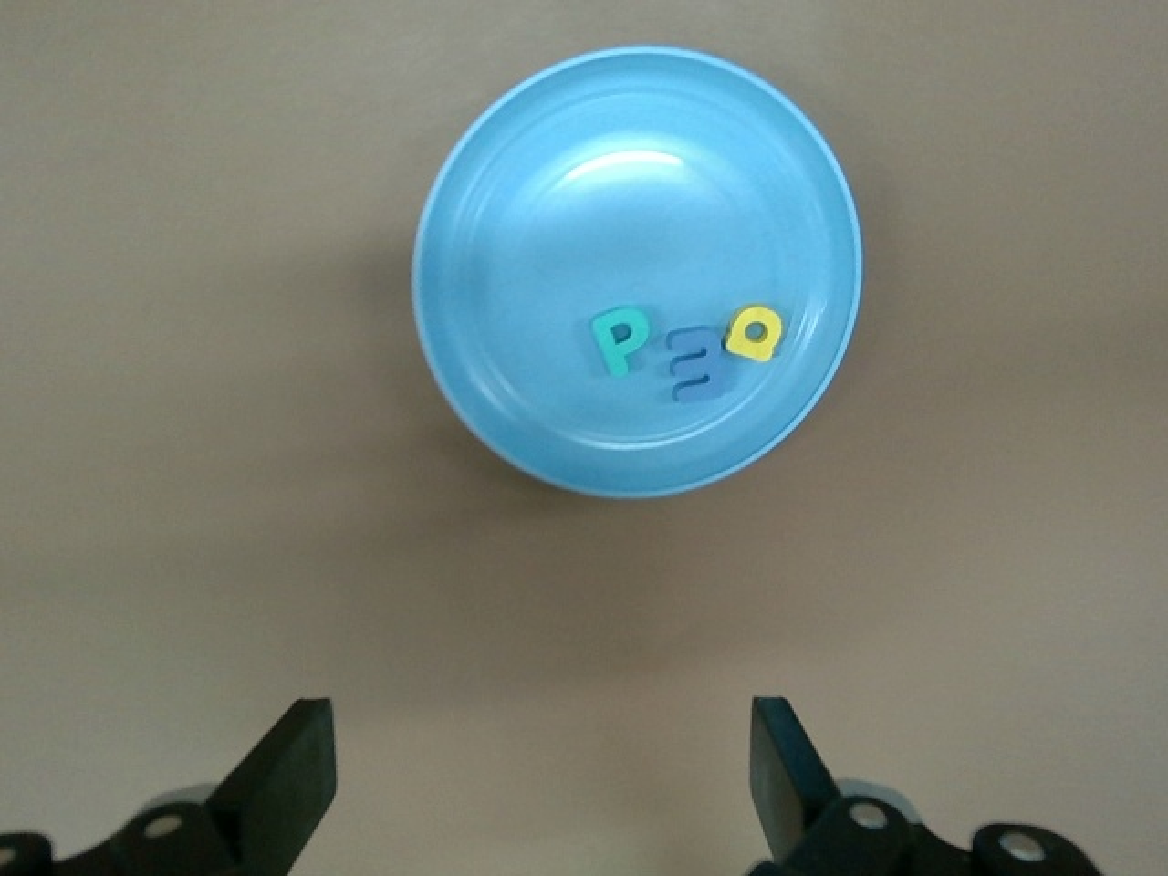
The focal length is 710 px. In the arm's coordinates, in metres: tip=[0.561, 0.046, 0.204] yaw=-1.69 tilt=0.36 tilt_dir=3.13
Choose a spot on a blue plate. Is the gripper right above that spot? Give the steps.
Blue plate: pixel (546, 203)
Going straight down, the gripper lands at: (549, 398)
Offset right in the picture ≈ 0.003 m
Offset up in the picture ≈ 0.090 m
Picture right, in the arm's axes = (cos(yaw), sin(yaw)) = (cos(-1.69), sin(-1.69)) = (-0.119, -0.993)
Picture up, in the arm's axes = (-sin(yaw), cos(yaw)) = (0.993, -0.119)
Move = offset right × picture right + offset up × picture up = 0.003 × (-0.119, -0.993) + 0.090 × (0.993, -0.119) = (0.089, -0.014) m
New position = tip + move = (0.561, 0.046) + (0.089, -0.014) = (0.650, 0.032) m
Distance to move = √(0.089² + (-0.014)²) = 0.090 m
Lined up (within 0.02 m)? 0.090 ≥ 0.02, so no
